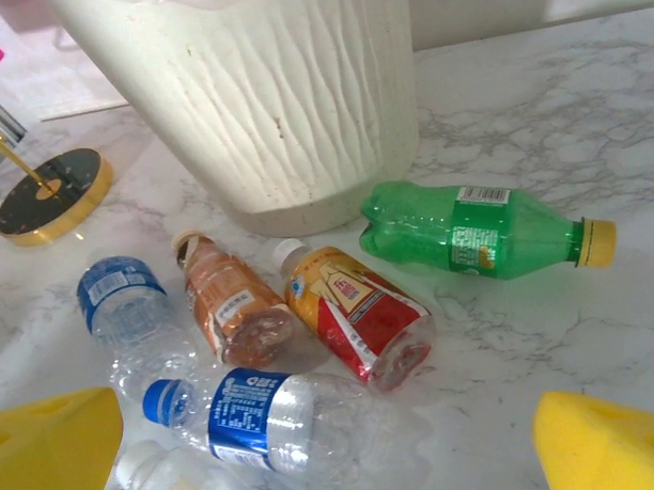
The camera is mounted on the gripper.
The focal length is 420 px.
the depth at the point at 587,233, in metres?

~0.251 metres

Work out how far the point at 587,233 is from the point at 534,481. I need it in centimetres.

~14.5 centimetres

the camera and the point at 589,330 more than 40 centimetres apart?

no

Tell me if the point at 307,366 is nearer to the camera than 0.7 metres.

yes

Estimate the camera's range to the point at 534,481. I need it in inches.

~8.8 inches

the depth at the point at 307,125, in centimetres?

~28.1 centimetres

